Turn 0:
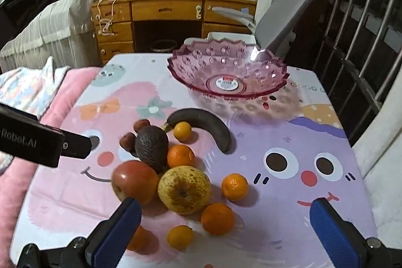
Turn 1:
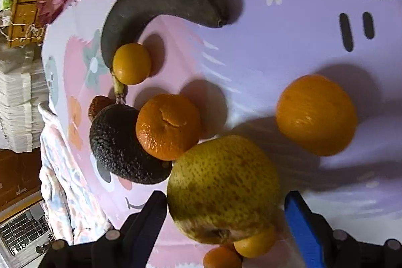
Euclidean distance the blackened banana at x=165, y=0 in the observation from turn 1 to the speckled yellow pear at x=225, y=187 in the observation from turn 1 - 12.1 centimetres
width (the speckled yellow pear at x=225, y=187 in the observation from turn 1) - 6.3 centimetres
